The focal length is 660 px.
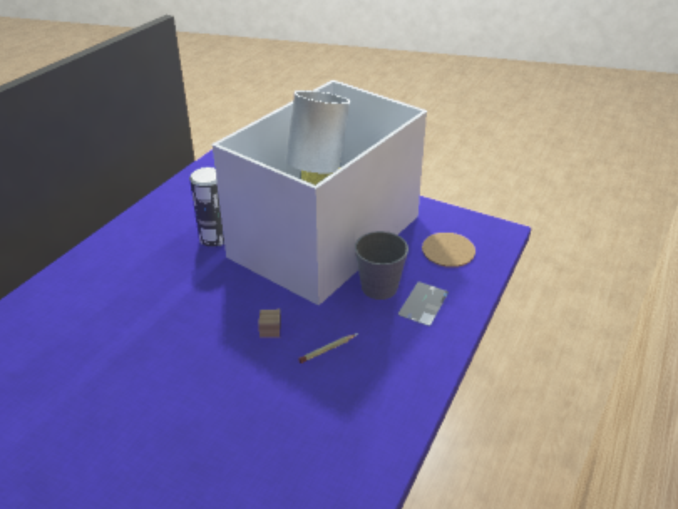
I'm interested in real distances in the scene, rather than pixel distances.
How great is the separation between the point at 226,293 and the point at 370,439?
352 mm

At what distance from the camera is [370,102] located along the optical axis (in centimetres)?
115.4

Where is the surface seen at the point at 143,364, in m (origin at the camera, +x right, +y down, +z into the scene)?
(-0.274, 0.153, 0.957)

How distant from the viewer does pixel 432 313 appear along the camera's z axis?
102.8 centimetres

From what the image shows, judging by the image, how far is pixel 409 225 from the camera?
1.211 metres

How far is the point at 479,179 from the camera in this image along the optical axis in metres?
2.614

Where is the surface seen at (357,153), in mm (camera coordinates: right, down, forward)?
(35, -192, 1238)

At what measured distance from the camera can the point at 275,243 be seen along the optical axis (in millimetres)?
1032

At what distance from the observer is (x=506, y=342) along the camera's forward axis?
192.7cm

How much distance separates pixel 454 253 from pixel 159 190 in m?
0.586

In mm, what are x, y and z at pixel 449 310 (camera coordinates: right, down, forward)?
(175, 88, 1035)

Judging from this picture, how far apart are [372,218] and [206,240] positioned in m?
0.291

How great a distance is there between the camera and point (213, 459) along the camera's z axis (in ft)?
2.744

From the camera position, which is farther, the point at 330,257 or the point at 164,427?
the point at 330,257

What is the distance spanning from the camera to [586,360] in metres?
1.868

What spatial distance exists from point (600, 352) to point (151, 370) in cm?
139.7

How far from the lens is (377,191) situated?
3.478 ft

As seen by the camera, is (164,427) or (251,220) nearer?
(164,427)

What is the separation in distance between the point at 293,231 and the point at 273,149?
200 millimetres

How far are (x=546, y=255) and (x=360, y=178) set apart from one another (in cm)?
142.3
